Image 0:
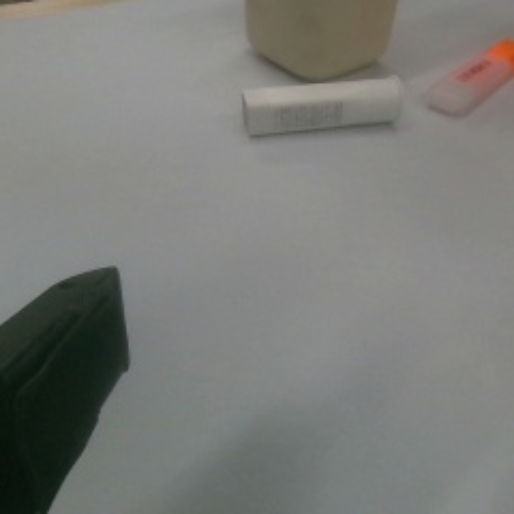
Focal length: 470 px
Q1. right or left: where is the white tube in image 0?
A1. right

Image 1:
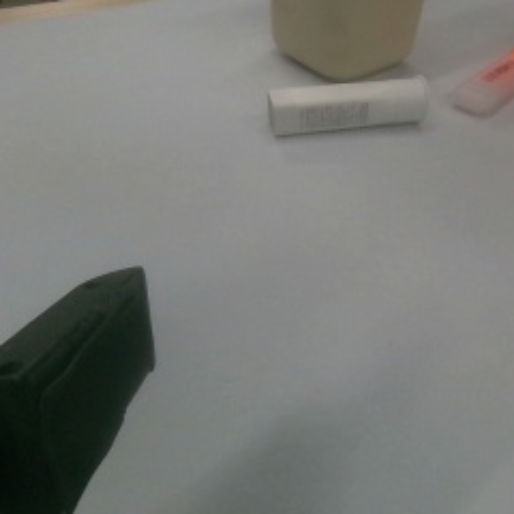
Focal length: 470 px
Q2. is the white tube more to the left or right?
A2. right

